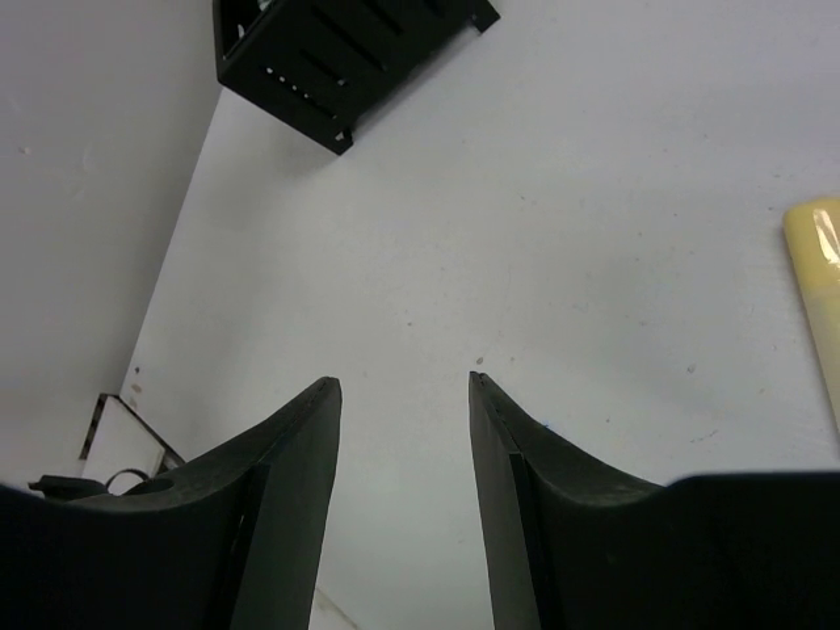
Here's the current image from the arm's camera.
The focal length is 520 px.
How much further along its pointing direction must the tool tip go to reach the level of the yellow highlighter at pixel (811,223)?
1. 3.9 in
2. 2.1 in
1. 3.9 in
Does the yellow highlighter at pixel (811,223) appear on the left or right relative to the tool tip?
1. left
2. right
2. right
